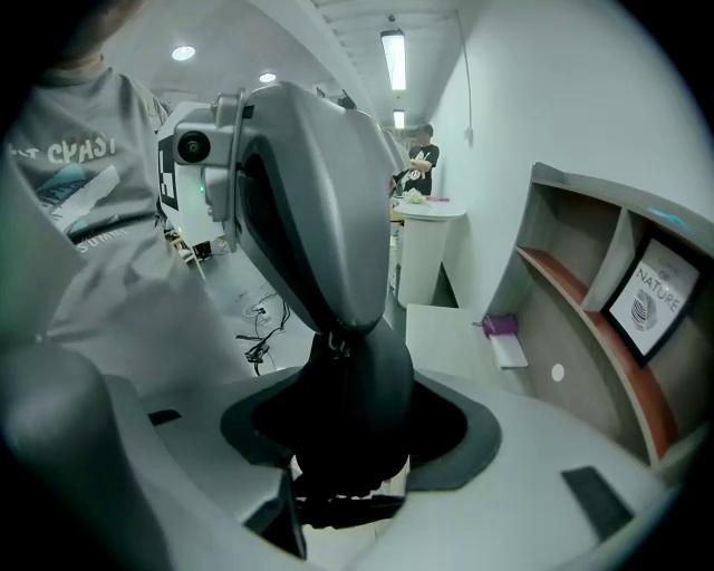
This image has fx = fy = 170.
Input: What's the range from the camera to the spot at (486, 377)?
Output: It's 0.423m away.
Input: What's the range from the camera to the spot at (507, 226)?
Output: It's 0.634m away.
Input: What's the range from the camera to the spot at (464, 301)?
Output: It's 1.143m away.
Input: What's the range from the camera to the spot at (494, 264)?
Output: It's 0.755m away.
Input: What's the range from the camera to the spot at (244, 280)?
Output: It's 1.853m away.
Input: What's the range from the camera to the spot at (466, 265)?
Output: It's 1.149m away.
